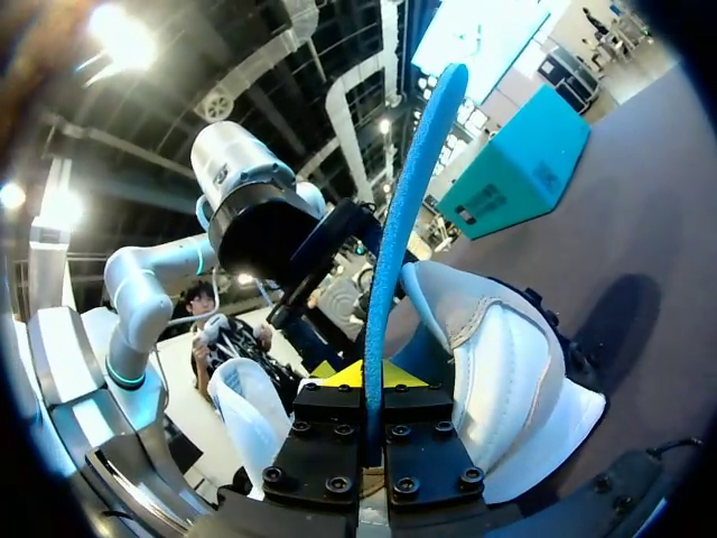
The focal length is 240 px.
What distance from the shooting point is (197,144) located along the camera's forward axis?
21.1 cm

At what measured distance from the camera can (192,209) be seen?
12.911 ft

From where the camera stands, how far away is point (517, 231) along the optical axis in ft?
1.17

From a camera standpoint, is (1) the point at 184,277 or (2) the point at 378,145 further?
(2) the point at 378,145

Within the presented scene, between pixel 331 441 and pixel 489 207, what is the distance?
1.534ft

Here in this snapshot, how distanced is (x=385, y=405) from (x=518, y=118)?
1.388 ft

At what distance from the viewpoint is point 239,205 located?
0.404 feet

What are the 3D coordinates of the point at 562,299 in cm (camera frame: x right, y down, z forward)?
(15.9, 2.0, 15.2)

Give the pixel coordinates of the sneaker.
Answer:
[504,371]

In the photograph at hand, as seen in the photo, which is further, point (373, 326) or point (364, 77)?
point (364, 77)

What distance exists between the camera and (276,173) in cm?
20.8

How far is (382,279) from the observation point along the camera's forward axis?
7.6 centimetres

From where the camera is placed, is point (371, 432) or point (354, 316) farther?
point (354, 316)

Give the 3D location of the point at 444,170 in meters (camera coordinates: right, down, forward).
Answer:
(2.011, -3.013, 6.118)

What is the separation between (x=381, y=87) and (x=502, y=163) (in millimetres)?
6761

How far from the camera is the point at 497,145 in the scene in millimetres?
267

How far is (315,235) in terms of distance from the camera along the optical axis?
0.579 feet

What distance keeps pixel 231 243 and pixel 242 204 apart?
2.6 centimetres
